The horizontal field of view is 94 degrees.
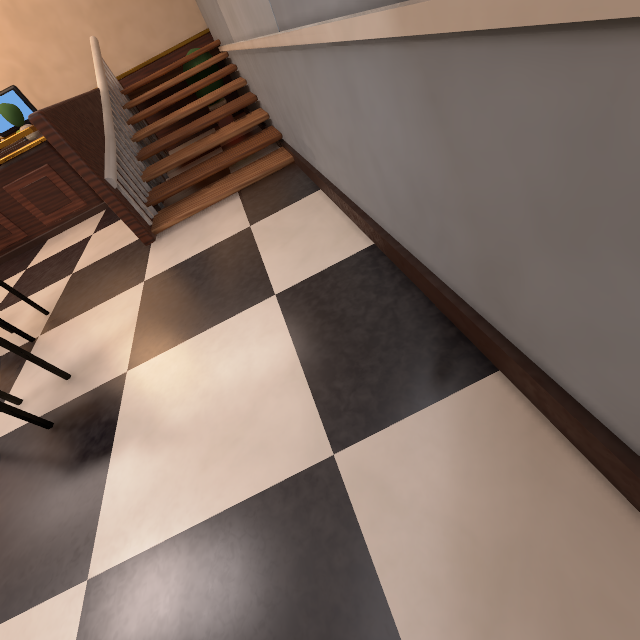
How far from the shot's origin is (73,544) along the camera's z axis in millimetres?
1187

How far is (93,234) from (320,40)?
4.068 metres

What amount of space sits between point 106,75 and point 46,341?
4.039 m

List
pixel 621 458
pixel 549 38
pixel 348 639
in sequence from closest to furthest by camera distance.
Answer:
pixel 549 38 → pixel 621 458 → pixel 348 639

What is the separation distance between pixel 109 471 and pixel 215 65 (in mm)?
5531

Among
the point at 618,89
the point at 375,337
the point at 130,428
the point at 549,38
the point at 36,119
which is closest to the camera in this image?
the point at 618,89

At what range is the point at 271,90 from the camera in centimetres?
262.1

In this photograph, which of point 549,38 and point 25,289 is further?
point 25,289

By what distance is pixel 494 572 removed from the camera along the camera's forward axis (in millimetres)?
749

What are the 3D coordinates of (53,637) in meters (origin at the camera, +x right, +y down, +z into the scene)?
(-0.888, 1.058, 0.996)

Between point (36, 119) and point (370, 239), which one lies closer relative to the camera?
point (370, 239)

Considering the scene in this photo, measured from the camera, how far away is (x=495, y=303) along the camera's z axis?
954mm

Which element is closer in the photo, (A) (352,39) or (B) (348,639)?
(B) (348,639)

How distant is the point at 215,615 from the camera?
88.6cm

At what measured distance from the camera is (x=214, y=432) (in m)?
1.299

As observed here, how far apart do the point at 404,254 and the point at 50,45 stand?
22.460 feet

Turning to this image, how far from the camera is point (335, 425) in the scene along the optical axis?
1134 mm

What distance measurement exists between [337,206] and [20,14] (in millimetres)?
6176

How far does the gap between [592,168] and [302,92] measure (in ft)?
5.917

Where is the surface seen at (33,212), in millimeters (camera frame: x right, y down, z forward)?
(-4114, -1544, 4293)

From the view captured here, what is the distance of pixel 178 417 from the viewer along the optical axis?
1.423 m

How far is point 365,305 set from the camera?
1.475 meters

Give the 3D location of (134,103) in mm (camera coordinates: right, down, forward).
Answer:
(-2570, -2999, 4142)
